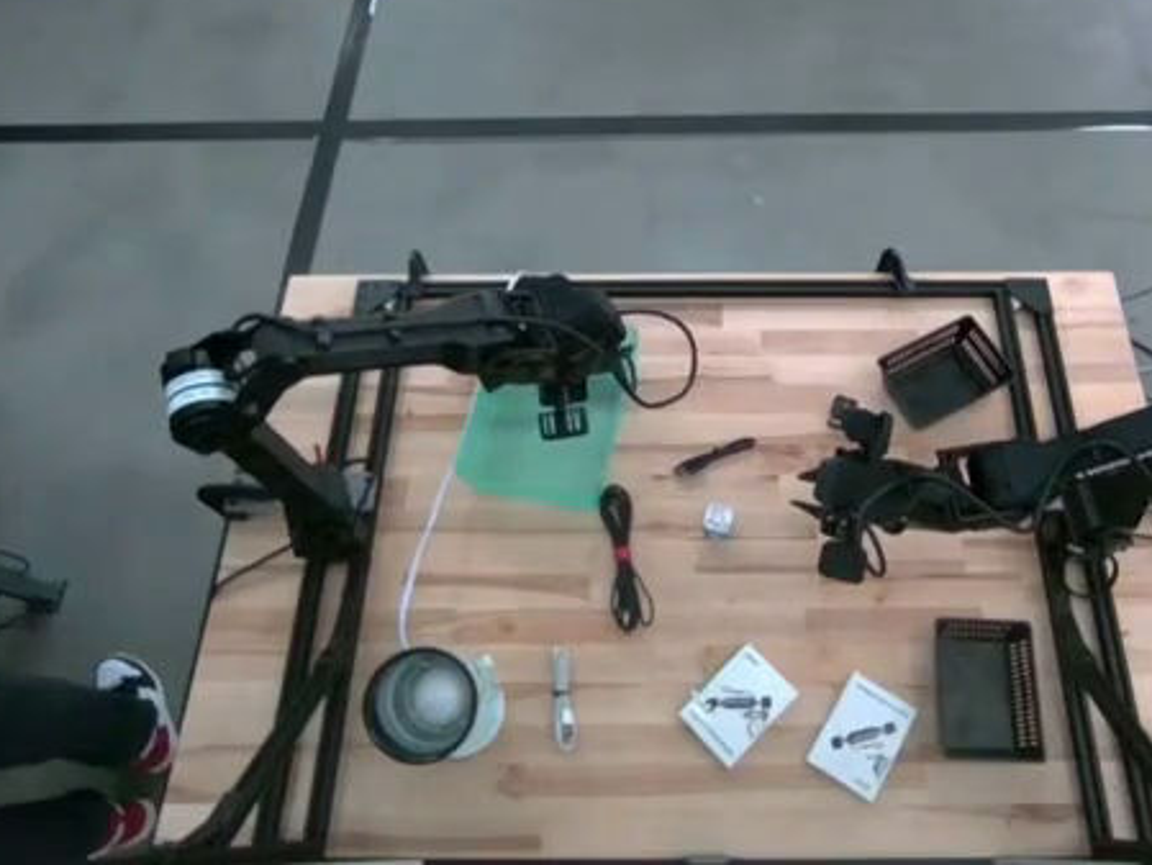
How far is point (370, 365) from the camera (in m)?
0.724
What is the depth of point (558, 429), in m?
0.935
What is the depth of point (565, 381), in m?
0.945
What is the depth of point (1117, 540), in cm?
90.2
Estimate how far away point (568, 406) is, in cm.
93.2
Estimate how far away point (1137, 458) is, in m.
0.714
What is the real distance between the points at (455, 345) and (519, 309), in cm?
9.5
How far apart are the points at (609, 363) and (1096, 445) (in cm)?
49.2
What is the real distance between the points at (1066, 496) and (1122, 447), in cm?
22.2
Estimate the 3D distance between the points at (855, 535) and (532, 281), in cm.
45.9
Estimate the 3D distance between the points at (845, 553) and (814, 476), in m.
0.107
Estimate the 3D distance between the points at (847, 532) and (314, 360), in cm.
56.0
